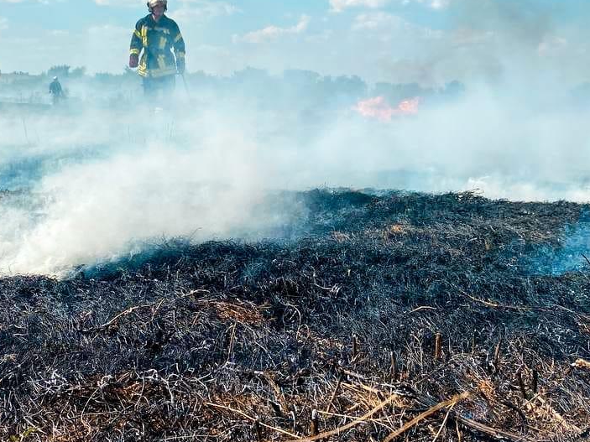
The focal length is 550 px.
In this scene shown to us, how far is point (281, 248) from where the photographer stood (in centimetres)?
553

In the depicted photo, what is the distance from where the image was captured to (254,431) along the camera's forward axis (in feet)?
9.12

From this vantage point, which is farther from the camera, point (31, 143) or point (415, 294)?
point (31, 143)

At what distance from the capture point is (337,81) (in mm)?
28375

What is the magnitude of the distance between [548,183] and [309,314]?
7524 mm

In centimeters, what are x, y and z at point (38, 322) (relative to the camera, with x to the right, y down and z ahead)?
(-179, 70, 400)

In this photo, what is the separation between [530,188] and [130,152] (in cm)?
729

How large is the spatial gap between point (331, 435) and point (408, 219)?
4490 millimetres

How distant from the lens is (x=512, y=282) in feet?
14.9

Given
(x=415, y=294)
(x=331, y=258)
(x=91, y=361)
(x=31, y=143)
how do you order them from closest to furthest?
(x=91, y=361)
(x=415, y=294)
(x=331, y=258)
(x=31, y=143)

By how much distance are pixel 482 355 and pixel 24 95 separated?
122ft

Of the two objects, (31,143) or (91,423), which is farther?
(31,143)

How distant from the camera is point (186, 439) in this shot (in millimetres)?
2730

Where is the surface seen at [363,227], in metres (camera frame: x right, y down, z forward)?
(0.85, 0.07, 6.63)

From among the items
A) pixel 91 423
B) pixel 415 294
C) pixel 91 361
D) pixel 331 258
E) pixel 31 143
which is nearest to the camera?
pixel 91 423

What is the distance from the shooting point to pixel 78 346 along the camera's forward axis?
11.9ft

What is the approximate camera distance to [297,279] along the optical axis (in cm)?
462

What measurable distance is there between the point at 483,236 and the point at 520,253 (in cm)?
56

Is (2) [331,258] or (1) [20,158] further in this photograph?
(1) [20,158]

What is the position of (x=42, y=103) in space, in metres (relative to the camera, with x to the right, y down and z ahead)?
(-12.20, -5.75, 27.14)

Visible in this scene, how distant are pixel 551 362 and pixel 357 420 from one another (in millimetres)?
1317

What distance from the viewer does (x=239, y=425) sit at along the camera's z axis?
111 inches

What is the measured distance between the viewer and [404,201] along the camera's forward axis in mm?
7623
